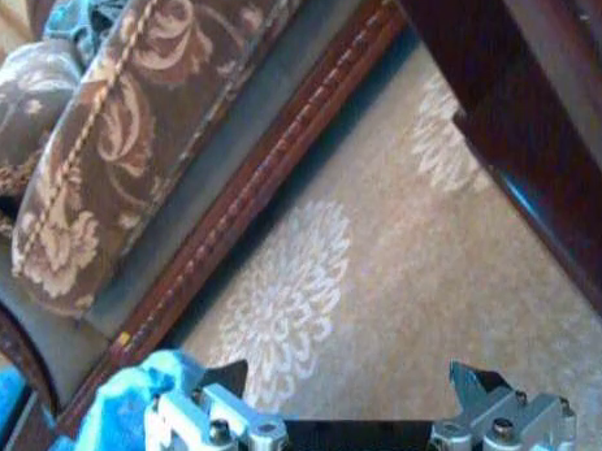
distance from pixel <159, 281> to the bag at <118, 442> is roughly 61 cm
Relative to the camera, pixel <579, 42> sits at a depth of 15 cm.
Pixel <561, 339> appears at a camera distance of 40 cm.
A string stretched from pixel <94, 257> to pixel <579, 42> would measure 91 cm.
